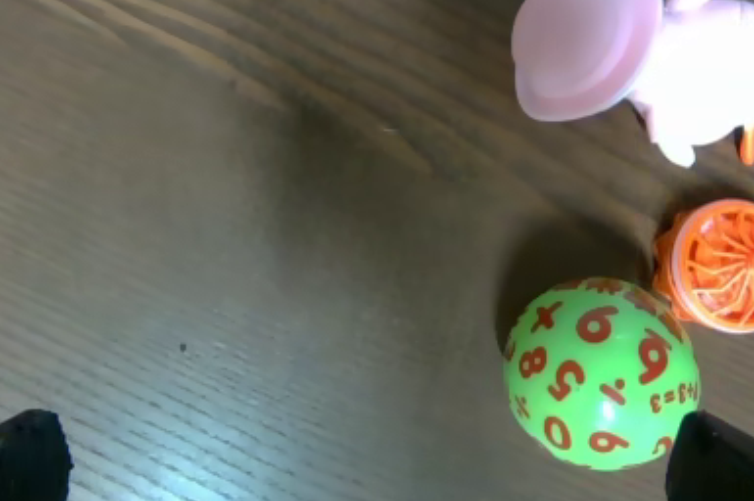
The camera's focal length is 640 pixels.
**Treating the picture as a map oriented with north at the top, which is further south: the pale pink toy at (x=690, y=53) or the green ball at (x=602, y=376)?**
the green ball

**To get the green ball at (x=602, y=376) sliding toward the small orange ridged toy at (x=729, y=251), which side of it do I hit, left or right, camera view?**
left

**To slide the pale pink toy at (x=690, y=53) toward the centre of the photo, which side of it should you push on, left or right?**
right

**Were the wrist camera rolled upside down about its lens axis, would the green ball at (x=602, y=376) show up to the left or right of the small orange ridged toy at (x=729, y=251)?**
right

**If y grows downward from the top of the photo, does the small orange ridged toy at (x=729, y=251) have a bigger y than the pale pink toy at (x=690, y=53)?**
yes

